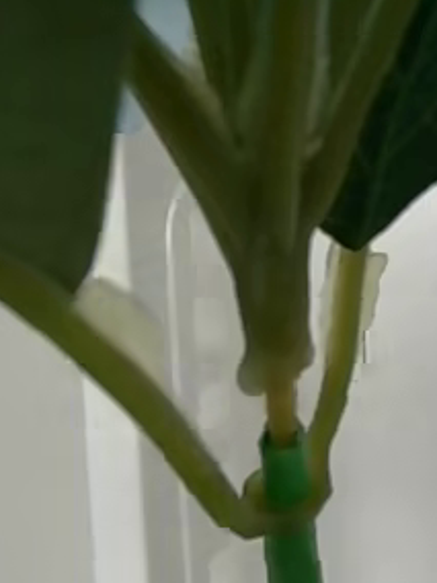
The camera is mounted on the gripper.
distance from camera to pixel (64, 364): 35.0 cm
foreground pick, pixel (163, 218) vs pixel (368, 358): pixel (163, 218)
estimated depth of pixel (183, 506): 22.2 cm
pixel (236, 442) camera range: 24.8 cm
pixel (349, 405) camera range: 28.8 cm
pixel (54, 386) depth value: 34.6 cm
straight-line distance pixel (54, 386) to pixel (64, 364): 1.0 cm
